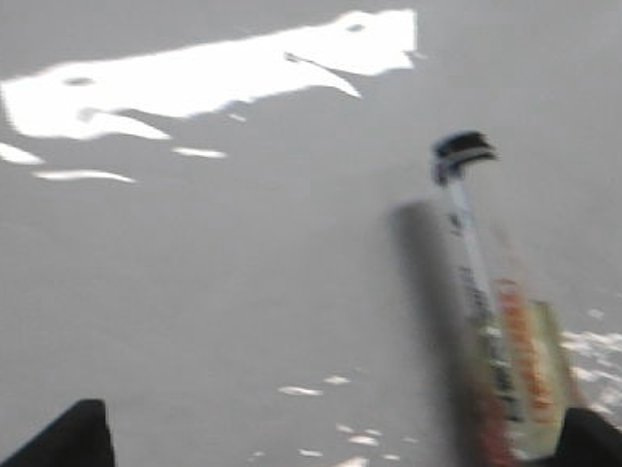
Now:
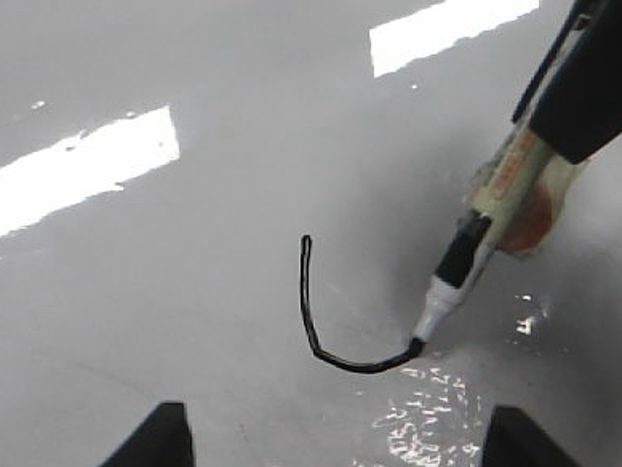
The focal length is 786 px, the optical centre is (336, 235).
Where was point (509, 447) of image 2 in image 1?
on the gripper
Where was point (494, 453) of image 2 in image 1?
on the gripper
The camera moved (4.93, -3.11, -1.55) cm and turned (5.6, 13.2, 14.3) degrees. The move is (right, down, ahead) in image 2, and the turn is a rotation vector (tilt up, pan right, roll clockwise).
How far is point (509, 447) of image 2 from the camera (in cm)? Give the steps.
In image 1: it moves with the camera, so can't triangulate
Depth ≈ 9.8 cm
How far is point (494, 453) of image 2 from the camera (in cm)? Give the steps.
In image 1: it moves with the camera, so can't triangulate
Depth ≈ 10.2 cm
